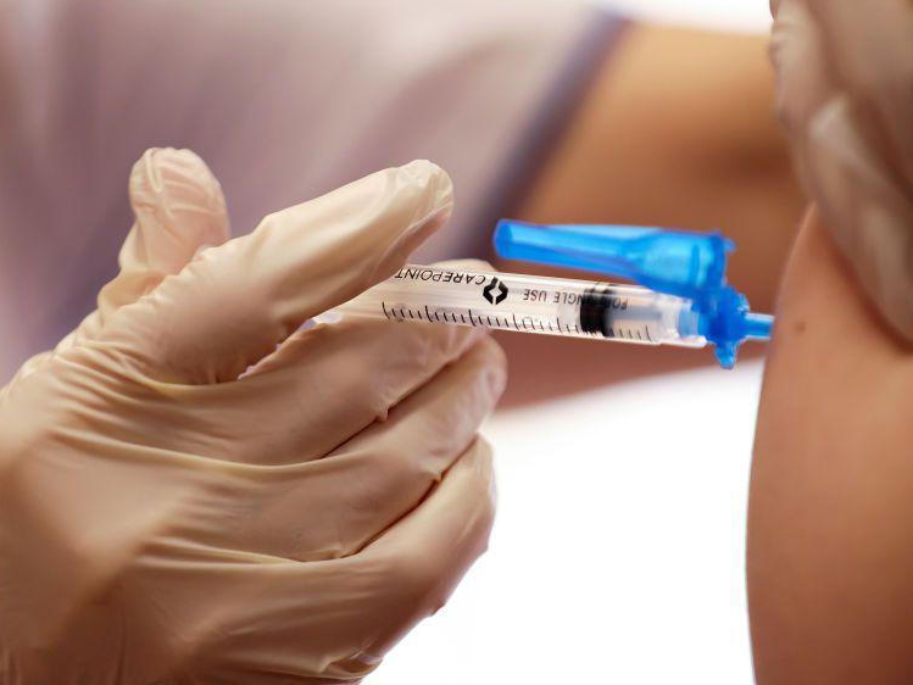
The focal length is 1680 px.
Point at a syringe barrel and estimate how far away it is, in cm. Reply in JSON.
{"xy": [529, 305], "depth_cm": 31.3}
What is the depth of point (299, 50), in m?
0.46
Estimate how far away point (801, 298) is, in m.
0.25
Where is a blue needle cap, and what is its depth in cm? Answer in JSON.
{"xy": [650, 269], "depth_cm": 28.3}
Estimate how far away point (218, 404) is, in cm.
30.9
